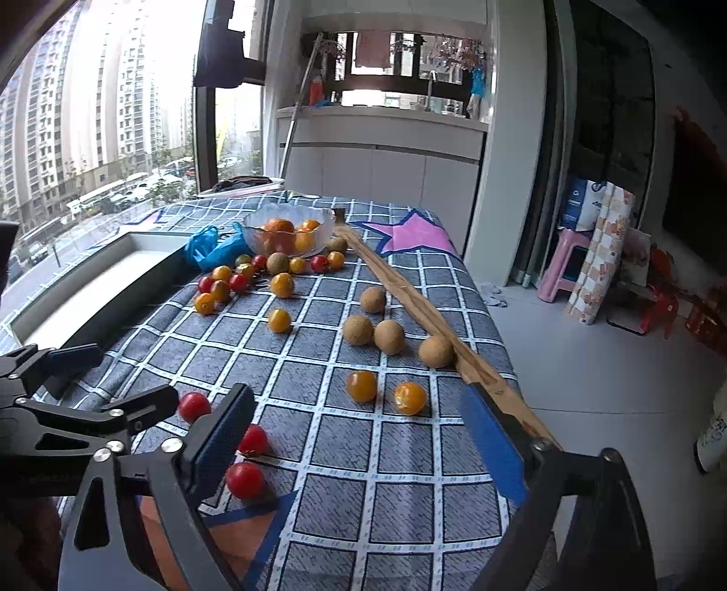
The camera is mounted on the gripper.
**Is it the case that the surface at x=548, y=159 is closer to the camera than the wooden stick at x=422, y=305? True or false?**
False.

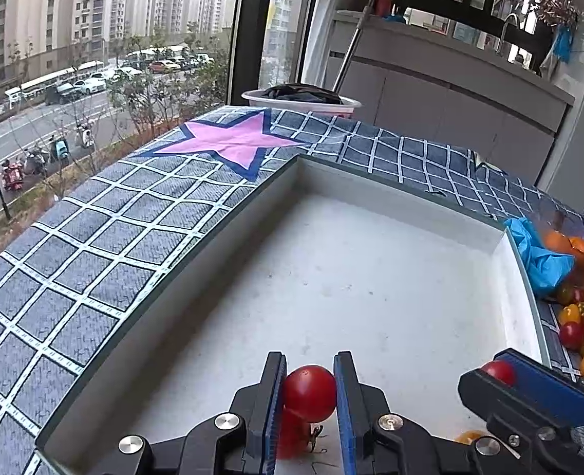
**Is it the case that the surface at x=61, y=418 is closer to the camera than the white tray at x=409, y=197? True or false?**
True.

